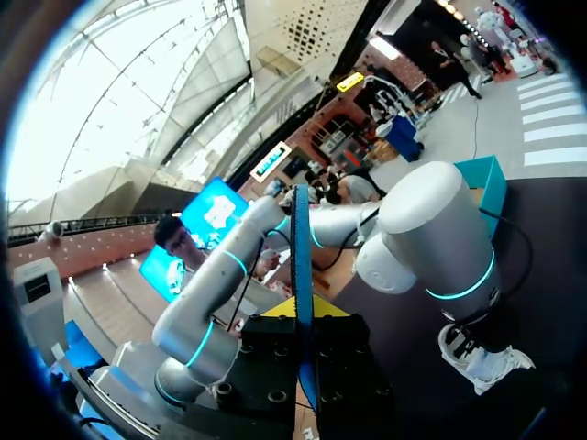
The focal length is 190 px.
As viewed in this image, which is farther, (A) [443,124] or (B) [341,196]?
(A) [443,124]

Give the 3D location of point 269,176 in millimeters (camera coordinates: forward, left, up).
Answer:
(6710, 1336, 1769)

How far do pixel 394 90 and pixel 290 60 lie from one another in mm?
3480

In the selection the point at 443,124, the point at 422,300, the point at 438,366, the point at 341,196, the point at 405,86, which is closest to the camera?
the point at 438,366

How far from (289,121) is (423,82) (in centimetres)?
511.1

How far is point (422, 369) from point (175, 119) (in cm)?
607.2

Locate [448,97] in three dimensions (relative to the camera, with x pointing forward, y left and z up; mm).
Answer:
(3357, -3970, 3569)

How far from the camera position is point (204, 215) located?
1347 millimetres

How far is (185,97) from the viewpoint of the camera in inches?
135.84

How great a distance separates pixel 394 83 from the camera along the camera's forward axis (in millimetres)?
4678

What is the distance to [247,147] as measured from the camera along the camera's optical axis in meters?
6.377

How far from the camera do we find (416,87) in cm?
435.3

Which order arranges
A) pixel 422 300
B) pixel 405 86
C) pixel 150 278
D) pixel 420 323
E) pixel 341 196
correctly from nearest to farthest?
pixel 420 323
pixel 422 300
pixel 150 278
pixel 341 196
pixel 405 86

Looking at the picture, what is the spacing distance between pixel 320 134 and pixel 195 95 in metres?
4.484

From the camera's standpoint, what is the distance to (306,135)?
6.575 meters

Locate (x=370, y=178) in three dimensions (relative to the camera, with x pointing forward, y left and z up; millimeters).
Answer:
(1990, -695, 518)

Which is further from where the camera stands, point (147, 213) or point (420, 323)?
point (147, 213)

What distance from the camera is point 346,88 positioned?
480.4 cm

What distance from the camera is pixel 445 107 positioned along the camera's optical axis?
10.801 feet

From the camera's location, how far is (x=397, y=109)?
4.227 meters

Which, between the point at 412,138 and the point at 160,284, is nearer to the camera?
the point at 160,284

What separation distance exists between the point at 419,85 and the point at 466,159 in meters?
4.755

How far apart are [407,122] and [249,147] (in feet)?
17.736
